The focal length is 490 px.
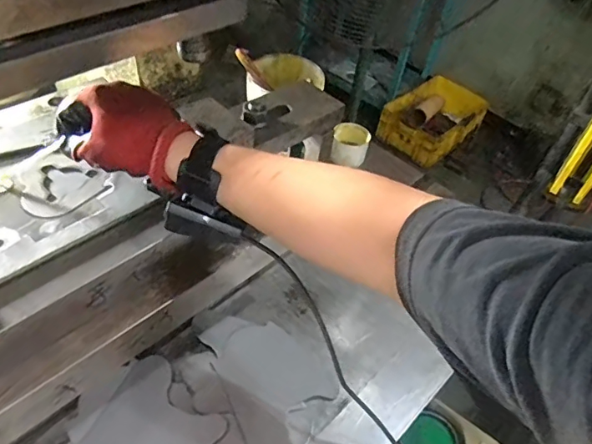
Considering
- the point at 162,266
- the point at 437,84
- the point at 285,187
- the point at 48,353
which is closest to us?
the point at 285,187

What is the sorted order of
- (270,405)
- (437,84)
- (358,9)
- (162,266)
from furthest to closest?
(437,84) > (358,9) > (270,405) > (162,266)

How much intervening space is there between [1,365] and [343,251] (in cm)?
28.5

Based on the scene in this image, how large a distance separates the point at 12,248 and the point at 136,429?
21.8 centimetres

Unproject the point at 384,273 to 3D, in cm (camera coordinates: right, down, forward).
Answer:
(6.4, 3.7, 35.2)

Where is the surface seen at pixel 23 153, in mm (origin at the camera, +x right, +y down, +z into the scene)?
(-287, -72, 515)

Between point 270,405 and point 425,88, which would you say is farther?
point 425,88

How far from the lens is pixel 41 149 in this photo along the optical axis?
52.0cm

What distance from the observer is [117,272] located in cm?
44.2

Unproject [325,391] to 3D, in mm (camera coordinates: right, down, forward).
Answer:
(34, 198, 570)

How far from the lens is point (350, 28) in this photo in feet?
8.08

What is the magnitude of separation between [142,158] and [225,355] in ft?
0.90

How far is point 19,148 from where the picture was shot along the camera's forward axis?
521 millimetres

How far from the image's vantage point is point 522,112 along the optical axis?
98.12 inches

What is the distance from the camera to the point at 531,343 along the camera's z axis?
0.25 metres

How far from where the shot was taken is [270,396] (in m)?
0.55

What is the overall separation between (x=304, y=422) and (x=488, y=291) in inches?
13.51

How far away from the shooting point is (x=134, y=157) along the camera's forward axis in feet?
1.32

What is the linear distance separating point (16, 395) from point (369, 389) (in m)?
0.37

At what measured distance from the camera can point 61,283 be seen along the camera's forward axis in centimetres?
41.7

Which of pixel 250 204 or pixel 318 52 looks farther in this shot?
pixel 318 52

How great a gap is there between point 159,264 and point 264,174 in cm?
16.3

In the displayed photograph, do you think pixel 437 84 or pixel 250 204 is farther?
pixel 437 84
